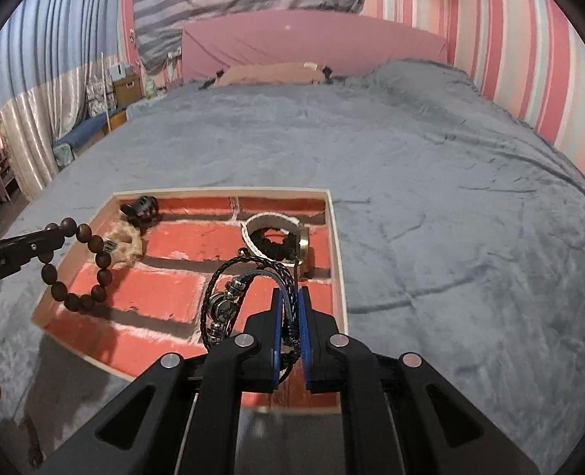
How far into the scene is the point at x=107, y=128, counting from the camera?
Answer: Depth: 125.5 cm.
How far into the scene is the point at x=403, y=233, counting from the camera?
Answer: Depth: 28.0 cm.
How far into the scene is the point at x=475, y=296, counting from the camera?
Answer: Depth: 20.1 cm.
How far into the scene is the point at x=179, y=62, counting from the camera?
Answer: Depth: 134.6 cm.
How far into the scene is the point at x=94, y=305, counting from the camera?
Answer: Depth: 18.8 cm.
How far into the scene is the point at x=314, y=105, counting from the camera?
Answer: Depth: 71.2 cm.
